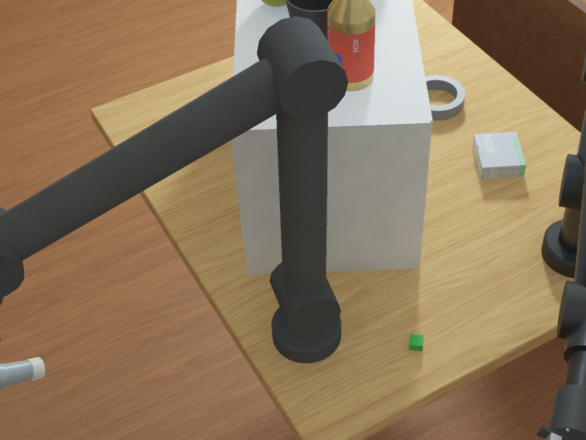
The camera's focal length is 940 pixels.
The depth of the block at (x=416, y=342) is 4.5 ft.
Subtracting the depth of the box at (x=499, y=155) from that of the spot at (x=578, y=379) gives -1.5 ft.
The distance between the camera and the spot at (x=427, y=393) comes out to 4.4 ft.
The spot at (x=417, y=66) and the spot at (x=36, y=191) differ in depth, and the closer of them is the spot at (x=417, y=66).
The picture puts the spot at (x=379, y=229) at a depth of 4.7 ft.
